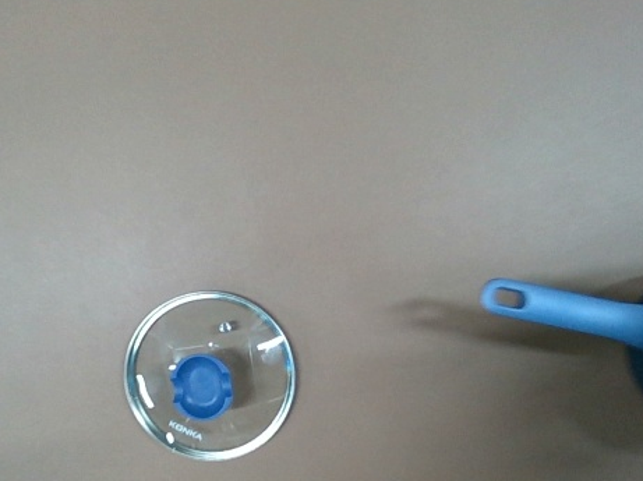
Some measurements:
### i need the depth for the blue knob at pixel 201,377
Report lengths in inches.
19.7 in, roughly.

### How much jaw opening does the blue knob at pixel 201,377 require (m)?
I'd say 0.054 m.

